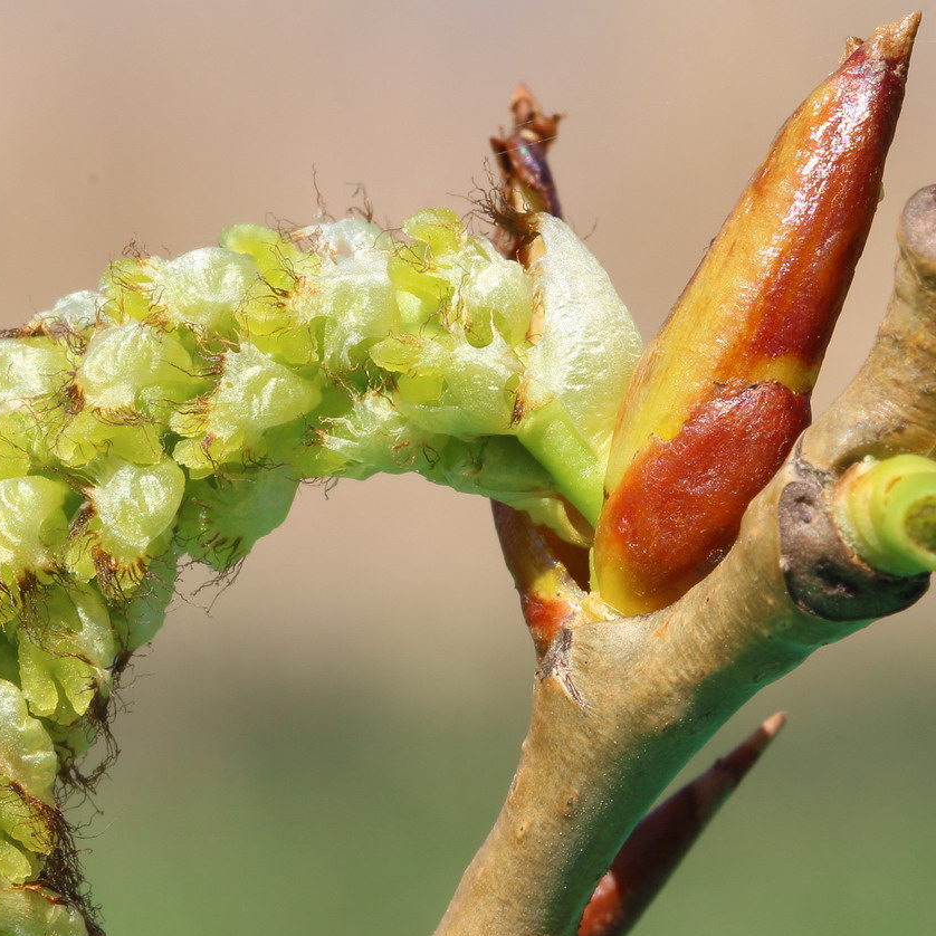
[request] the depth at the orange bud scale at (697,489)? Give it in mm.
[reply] I'd estimate 60 mm.
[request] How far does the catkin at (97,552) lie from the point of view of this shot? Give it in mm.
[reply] 68 mm from the camera.
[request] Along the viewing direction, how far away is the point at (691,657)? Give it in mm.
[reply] Somewhere near 59 mm.
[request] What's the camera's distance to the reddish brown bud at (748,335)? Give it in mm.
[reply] Maybe 59 mm.
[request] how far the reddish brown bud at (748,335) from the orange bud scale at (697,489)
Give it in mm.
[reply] Somewhere around 5 mm.
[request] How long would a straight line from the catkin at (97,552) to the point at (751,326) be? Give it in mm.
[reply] I'd say 23 mm.
